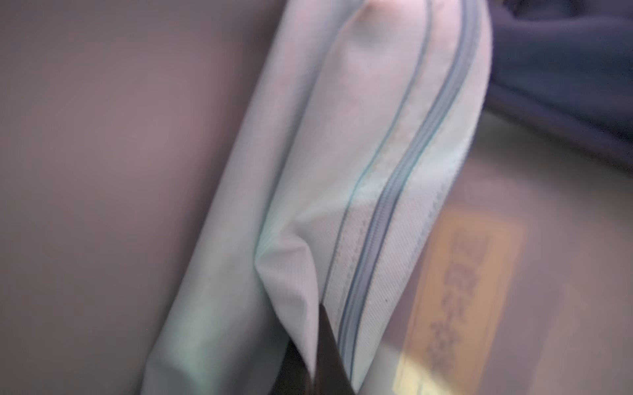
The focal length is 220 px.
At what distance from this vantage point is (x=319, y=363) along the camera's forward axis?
0.06m

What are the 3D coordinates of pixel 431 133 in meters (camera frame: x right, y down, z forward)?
(0.040, -0.019, 0.075)

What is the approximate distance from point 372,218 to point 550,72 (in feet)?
0.23

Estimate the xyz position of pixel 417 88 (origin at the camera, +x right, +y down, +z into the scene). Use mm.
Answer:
(34, -31, 71)

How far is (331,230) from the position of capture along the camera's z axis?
0.10m

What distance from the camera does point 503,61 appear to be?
0.07m

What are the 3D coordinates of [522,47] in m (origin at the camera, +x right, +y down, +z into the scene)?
(0.065, -0.042, 0.069)

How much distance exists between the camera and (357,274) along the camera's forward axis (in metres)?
0.10

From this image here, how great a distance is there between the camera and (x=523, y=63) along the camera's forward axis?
0.07 metres

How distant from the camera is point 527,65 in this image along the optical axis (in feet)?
0.23

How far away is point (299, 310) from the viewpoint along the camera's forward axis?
0.264 feet

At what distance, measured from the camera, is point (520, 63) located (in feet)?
0.23

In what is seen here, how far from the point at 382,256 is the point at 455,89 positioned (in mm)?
67

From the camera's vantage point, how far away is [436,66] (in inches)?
2.73

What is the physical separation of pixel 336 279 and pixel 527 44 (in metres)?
0.10
